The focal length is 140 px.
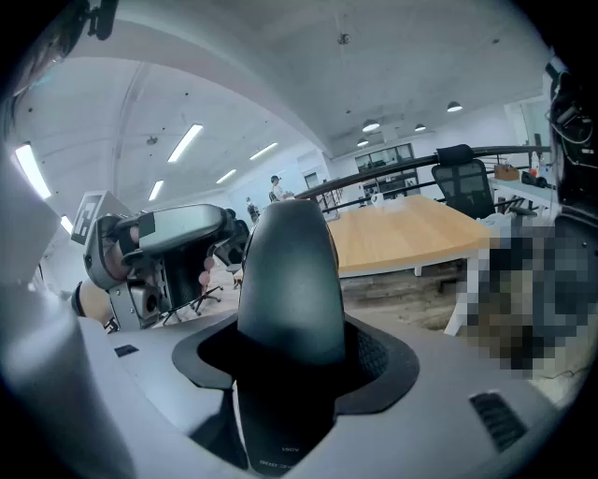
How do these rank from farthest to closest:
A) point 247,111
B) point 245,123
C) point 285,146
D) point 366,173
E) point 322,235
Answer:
point 285,146 > point 245,123 > point 247,111 > point 366,173 > point 322,235

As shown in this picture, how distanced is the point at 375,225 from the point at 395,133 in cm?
673.1

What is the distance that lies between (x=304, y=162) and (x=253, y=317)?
5842 millimetres

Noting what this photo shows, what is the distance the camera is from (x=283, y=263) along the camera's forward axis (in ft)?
0.291

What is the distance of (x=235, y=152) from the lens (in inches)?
169.79

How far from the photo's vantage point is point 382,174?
104.7cm

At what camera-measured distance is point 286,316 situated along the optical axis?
3.01 inches

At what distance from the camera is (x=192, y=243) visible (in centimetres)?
11.6

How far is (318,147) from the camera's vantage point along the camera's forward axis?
3.978 metres

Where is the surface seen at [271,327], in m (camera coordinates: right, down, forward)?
(-0.015, 0.052, 0.075)

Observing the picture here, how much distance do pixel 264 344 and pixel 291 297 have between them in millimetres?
34

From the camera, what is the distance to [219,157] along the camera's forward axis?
4.155 meters

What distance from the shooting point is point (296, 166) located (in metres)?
5.017

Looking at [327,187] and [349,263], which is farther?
[327,187]

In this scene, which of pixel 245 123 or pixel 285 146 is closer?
pixel 245 123

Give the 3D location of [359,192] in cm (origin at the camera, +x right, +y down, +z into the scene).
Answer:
(287.6, -222.2, 609.1)

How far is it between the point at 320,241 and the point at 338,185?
1271 mm

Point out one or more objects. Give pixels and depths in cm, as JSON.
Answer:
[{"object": "handset", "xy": [287, 281], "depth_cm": 8.4}]
